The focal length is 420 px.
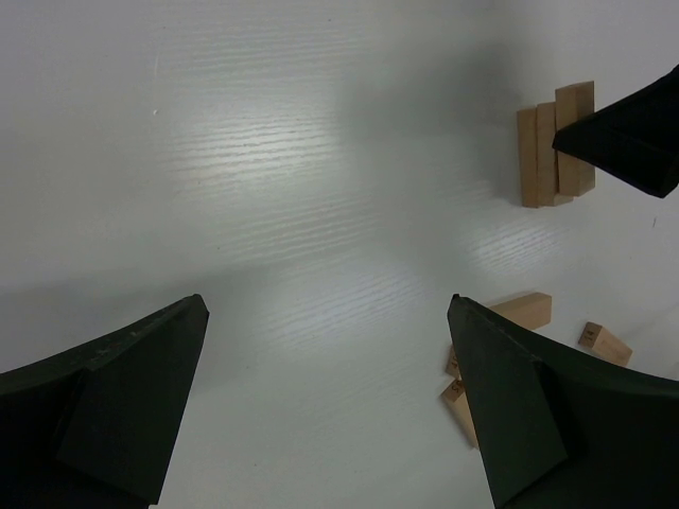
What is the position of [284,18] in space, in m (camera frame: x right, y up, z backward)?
(-0.031, 0.125, -0.217)

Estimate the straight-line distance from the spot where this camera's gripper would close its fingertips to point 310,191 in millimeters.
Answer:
108

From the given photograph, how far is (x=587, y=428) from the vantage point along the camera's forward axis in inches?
2.66

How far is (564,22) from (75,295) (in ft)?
1.24

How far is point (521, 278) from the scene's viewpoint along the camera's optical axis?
0.34 meters

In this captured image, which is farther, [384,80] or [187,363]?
[384,80]

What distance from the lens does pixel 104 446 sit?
8.8 centimetres

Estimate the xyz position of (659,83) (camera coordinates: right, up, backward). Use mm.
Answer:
(169, 92, -220)

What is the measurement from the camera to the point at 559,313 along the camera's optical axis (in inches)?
14.91

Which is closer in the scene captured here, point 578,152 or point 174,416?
point 174,416

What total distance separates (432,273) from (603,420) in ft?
0.77

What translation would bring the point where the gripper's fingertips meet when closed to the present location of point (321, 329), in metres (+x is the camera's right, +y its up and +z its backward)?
(-0.007, -0.028, -0.111)

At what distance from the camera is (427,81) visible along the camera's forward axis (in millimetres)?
266

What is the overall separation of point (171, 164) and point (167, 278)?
0.06m

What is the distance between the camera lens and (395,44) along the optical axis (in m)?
0.25

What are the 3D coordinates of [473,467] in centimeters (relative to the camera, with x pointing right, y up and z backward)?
(11.3, -18.4, -35.7)

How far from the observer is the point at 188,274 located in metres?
0.22

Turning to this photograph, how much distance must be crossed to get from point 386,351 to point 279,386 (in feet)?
0.26

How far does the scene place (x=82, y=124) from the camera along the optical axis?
0.18 meters

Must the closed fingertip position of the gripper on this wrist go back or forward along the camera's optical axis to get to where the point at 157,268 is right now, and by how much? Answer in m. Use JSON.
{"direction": "forward", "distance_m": 0.059}

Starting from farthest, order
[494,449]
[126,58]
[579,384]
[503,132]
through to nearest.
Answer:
1. [503,132]
2. [126,58]
3. [494,449]
4. [579,384]

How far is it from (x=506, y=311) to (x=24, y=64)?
32.7 centimetres

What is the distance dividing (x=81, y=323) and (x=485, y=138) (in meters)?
0.28

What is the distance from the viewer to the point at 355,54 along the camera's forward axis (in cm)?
24.0

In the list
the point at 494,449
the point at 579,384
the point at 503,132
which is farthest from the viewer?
the point at 503,132

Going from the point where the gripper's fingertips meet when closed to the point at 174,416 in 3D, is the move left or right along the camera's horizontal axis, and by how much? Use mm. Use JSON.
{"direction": "left", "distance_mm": 44}

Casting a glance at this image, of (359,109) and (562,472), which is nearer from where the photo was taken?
(562,472)
